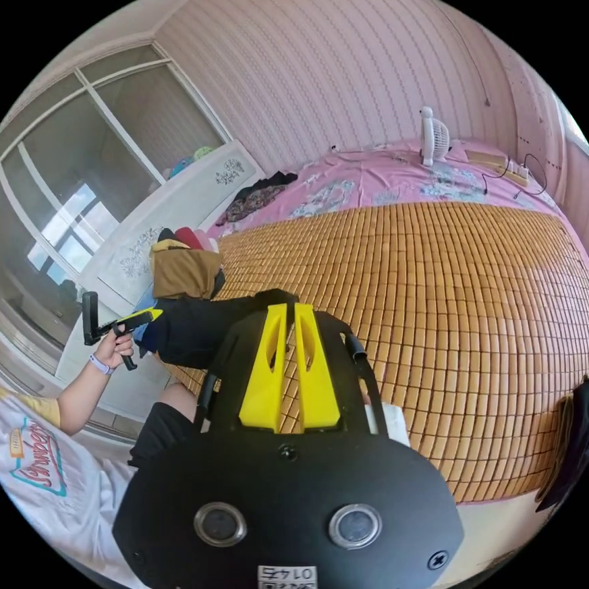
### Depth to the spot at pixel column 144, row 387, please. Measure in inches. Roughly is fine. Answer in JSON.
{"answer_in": 42}

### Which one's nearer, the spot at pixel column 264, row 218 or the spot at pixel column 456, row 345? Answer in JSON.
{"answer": "spot at pixel column 456, row 345"}

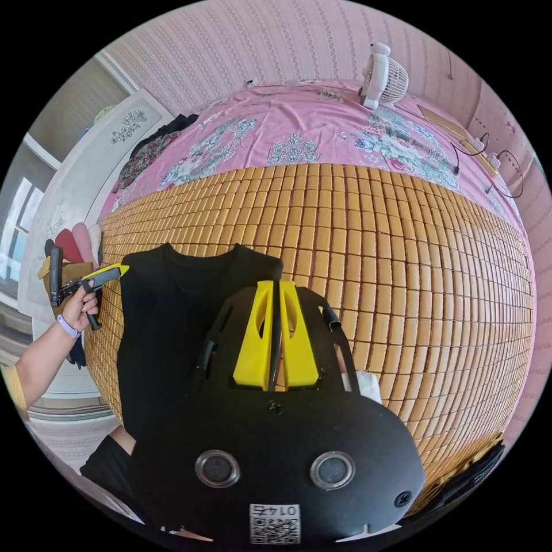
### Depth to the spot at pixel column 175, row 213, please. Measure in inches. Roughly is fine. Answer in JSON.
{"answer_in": 13}

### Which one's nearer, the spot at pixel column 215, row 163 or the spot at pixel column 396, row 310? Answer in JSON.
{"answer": "spot at pixel column 396, row 310"}

